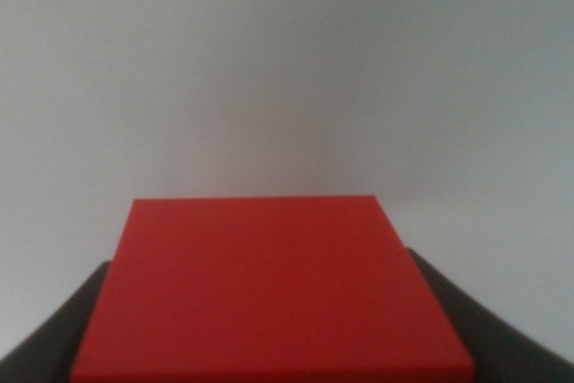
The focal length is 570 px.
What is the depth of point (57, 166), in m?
0.15
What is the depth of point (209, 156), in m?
0.15
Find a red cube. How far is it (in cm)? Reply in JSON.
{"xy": [269, 288], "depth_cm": 9.6}
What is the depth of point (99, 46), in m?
0.14
